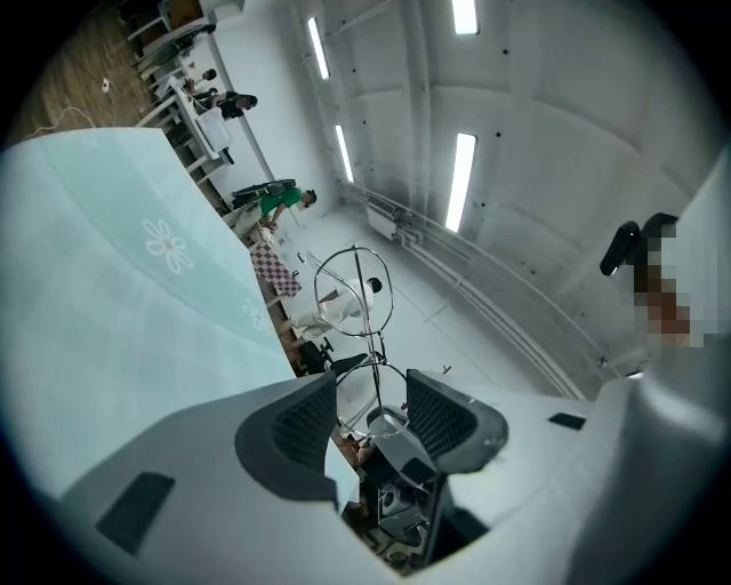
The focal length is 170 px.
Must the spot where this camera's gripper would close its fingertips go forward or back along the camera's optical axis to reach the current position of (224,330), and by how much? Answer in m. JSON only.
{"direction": "forward", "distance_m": 0.213}

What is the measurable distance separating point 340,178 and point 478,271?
410.0cm

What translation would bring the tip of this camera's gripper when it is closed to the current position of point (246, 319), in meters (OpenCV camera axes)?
(-0.373, 0.040, 0.340)

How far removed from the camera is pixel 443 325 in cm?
263.1

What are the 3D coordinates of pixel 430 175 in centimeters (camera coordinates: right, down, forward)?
(108.8, -199.5, 263.2)

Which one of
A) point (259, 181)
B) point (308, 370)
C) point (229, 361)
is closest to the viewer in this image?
point (229, 361)

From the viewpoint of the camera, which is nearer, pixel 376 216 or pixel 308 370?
pixel 308 370

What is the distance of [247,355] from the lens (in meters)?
0.348

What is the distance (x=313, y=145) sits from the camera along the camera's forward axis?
3.375 metres

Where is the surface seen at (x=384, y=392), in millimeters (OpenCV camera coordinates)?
(228, 1480, 2227)

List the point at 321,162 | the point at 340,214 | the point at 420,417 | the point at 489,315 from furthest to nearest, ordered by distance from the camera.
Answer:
the point at 340,214 → the point at 321,162 → the point at 489,315 → the point at 420,417

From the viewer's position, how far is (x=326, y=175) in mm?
4091

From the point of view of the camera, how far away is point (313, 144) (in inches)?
132.40

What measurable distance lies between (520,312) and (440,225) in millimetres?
2061

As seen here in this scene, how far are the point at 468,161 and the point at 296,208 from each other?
4.207 meters

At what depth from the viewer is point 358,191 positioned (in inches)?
163.34

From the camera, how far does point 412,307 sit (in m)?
2.872

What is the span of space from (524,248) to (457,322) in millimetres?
1600

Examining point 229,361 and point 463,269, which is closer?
point 229,361

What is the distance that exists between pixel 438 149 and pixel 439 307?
8.664 feet

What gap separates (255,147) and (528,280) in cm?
585.2

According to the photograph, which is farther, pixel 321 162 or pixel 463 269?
pixel 321 162

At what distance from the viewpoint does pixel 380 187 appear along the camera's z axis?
12.549 feet

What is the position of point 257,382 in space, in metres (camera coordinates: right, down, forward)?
(-0.248, 0.211, 0.321)

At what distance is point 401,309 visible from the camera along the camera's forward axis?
2892 millimetres

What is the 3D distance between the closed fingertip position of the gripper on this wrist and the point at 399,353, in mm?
2598

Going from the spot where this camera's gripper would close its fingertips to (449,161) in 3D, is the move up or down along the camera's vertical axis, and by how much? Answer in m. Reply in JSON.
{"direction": "up", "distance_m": 2.064}
